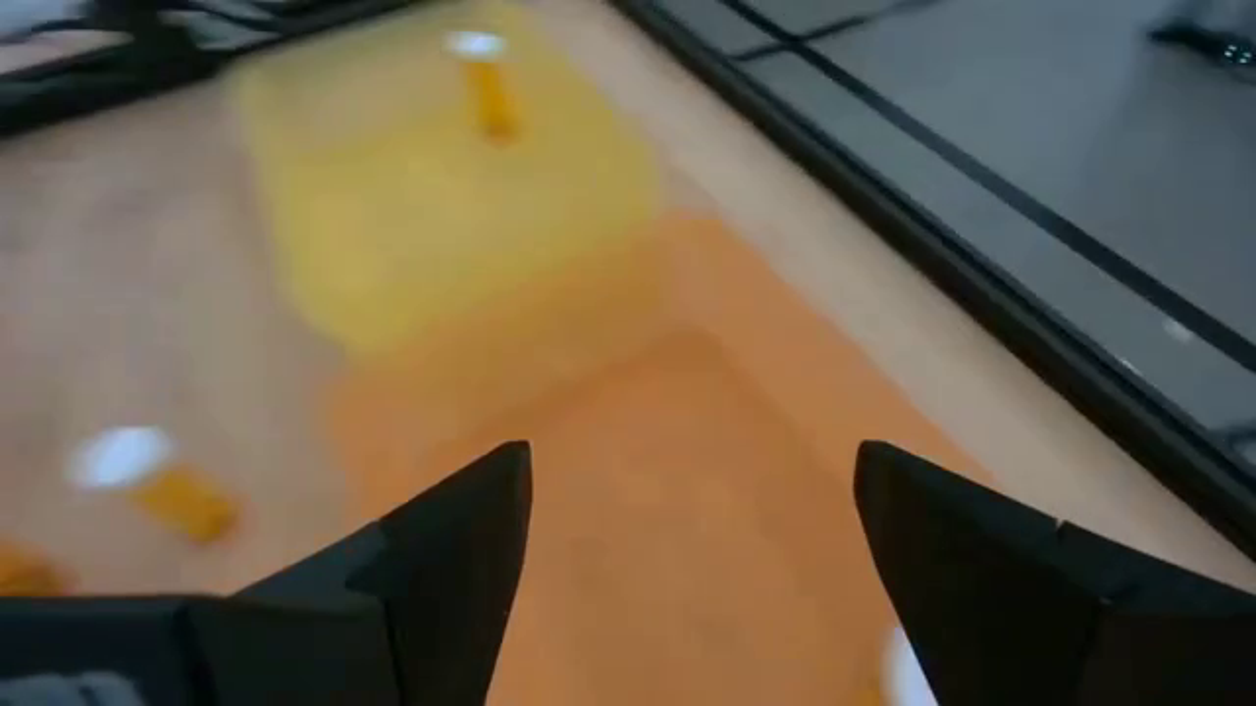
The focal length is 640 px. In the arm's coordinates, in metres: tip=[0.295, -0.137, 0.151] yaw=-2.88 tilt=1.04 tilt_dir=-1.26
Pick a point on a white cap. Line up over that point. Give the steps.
White cap: at (114, 459)
Where the gripper would land: (696, 679)
Gap right in the picture: about -0.215 m
Gap up in the picture: about 0.066 m
Picture right, in the arm's axes = (cos(yaw), sin(yaw)) = (cos(-2.88), sin(-2.88)) = (-0.966, -0.259)
Picture up, in the arm's axes = (-sin(yaw), cos(yaw)) = (0.259, -0.966)
Move = gap right * picture right + gap up * picture up = -0.215 * (-0.966, -0.259) + 0.066 * (0.259, -0.966) = (0.225, -0.008) m
Goal = tip + move = (0.295, -0.137) + (0.225, -0.008) = (0.520, -0.145) m
Distance to move = sqrt(0.225^2 + (-0.008)^2) = 0.225 m
Lined up before the move (within 0.02 m)? 0.225 >= 0.02, so no
